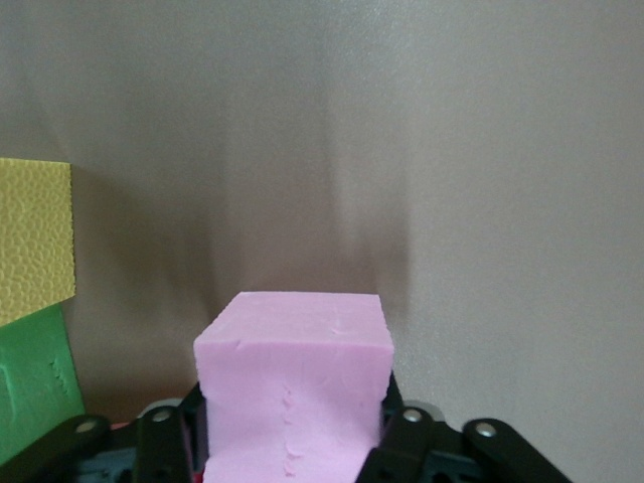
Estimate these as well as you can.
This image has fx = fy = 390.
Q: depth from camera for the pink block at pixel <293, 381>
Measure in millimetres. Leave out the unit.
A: 123
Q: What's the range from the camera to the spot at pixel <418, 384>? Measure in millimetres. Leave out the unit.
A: 181
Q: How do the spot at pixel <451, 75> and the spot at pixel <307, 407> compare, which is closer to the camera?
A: spot at pixel <307, 407>
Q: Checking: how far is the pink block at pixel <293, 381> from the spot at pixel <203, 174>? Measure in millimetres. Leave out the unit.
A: 96
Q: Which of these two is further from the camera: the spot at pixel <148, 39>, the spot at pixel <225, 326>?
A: spot at pixel <148, 39>
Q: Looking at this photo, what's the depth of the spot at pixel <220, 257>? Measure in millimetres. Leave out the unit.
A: 173
